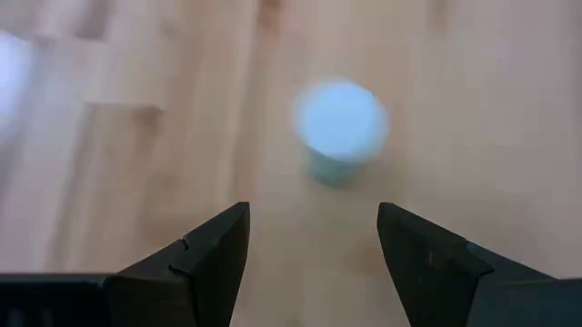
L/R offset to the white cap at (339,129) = Right 0.005 m.
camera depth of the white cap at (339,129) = 0.094 m.
